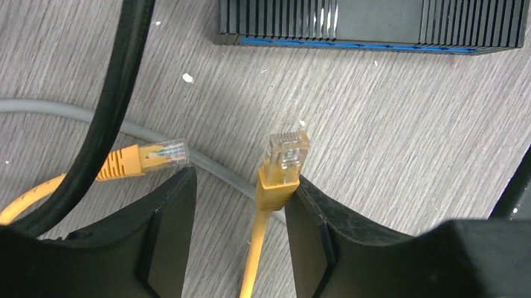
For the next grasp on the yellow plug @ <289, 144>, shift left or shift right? right
